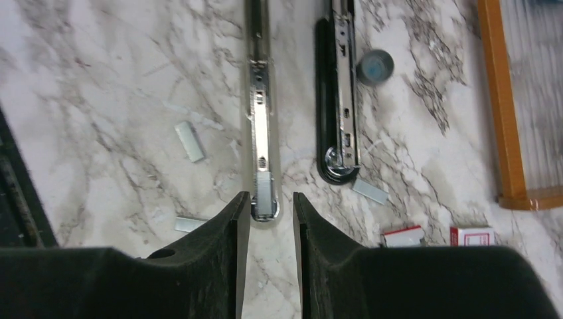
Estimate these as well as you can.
By my estimate, point 30,118 is 0.252 metres from the camera.
Point 401,226 is at a depth of 0.283 metres.
The photo places point 482,18 at a depth of 0.272 metres.
Taking depth into account, point 435,31 and point 401,226 are 0.200 metres apart.
The depth of point 166,231 is 0.262 metres.
The camera is separated from point 453,238 by 0.283 metres.
The range from the camera to point 105,112 is 0.258 metres.
